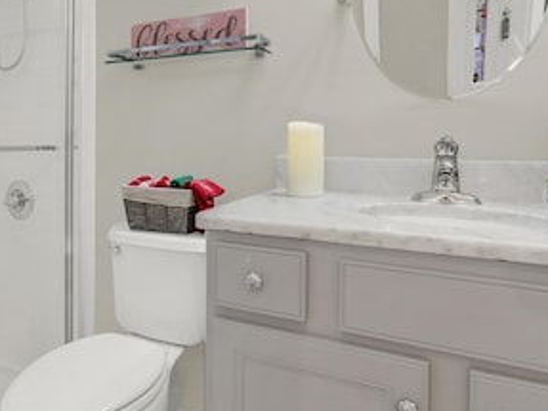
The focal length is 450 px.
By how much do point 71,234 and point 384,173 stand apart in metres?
1.22

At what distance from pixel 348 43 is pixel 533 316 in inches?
34.8

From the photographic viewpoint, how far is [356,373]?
884 millimetres

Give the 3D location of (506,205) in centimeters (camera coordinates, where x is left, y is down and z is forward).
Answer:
(-56, -1, 123)

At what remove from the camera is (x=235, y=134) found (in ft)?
4.89

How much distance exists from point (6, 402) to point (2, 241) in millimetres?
1029

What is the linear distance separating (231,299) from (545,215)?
708 mm

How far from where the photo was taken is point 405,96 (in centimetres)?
134

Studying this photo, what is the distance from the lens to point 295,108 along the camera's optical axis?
142 centimetres

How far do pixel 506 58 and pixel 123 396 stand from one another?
50.3 inches

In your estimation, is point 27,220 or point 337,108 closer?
point 337,108

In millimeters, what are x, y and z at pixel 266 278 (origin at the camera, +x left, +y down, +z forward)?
(26, 134, 912)

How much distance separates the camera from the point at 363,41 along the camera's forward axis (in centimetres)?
134

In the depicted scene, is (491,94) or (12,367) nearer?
(491,94)

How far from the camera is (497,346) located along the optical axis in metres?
0.80

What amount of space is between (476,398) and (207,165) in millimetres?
1006

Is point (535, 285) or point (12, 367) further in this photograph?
point (12, 367)

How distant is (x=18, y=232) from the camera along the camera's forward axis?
5.87 ft

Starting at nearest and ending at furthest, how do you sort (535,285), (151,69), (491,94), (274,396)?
1. (535,285)
2. (274,396)
3. (491,94)
4. (151,69)

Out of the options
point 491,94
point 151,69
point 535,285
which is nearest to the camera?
point 535,285

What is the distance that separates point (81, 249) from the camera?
175 centimetres

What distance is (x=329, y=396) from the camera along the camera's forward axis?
908 millimetres

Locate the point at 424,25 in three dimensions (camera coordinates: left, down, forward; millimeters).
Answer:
(-412, -519, 1308)
